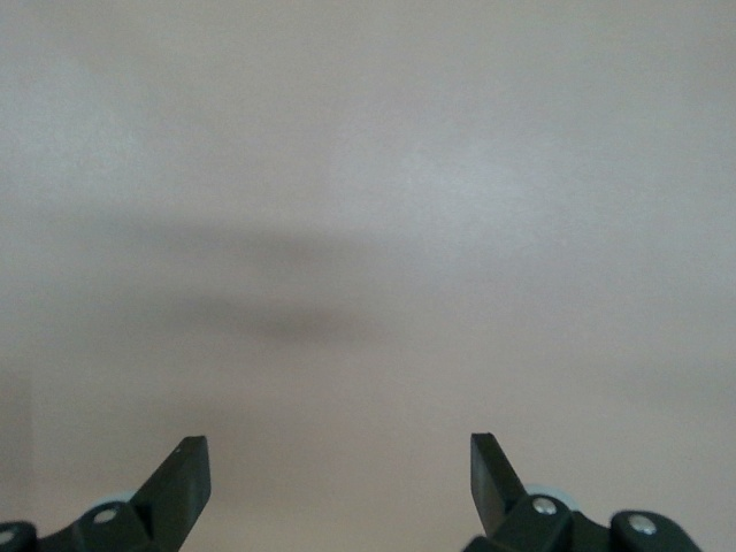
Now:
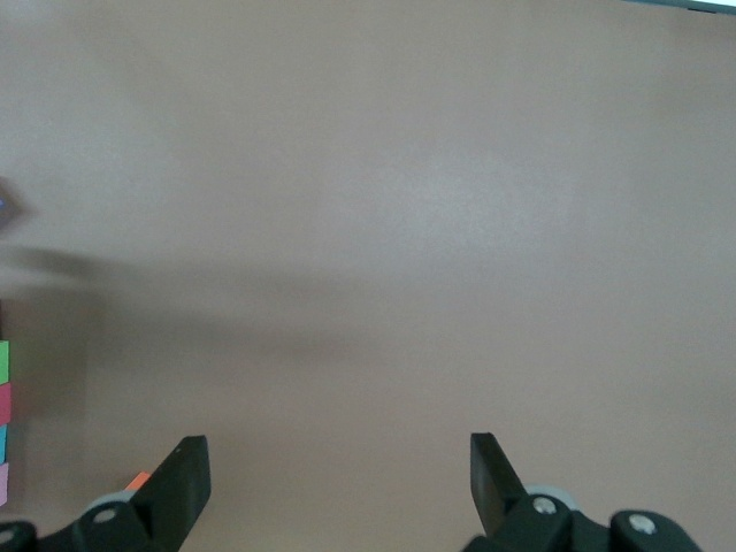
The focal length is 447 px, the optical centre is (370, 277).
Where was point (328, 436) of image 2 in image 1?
[329, 491]
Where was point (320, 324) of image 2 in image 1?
[320, 357]
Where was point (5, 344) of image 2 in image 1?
out of view
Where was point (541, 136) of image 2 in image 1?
[613, 118]
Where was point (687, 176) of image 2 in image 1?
out of view
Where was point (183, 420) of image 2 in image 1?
[151, 469]
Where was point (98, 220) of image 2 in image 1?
[37, 221]
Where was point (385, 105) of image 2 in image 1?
[408, 74]
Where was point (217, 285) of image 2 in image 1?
[190, 306]
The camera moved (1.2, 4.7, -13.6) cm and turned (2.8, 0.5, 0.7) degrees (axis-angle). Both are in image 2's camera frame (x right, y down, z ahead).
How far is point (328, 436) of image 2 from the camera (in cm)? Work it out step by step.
Match in image 1: (329, 491)
Lens distortion: small
Corrected for the turn = (329, 491) rotated by (-2.8, -0.5, -0.7) degrees = (327, 519)
Parallax in y = 519 - 436 = 83 px
Pixels from centre = 519 - 277 = 242 px
Depth = (focal length * move down - pixels from centre * move ahead) / parallax = (447 * 4.7 - 242 * (-13.6)) / 83 = (2100.9 - (-3291.2)) / 83 = 5392.1 / 83 = 65.0 cm
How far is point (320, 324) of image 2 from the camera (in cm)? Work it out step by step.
Match in image 1: (320, 357)
Lens distortion: small
Corrected for the turn = (320, 357) rotated by (-2.8, -0.5, -0.7) degrees = (317, 380)
Parallax in y = 380 - 324 = 56 px
Pixels from centre = 380 - 277 = 103 px
Depth = (focal length * move down - pixels from centre * move ahead) / parallax = (447 * 4.7 - 103 * (-13.6)) / 56 = (2100.9 - (-1400.8)) / 56 = 3501.7 / 56 = 62.5 cm
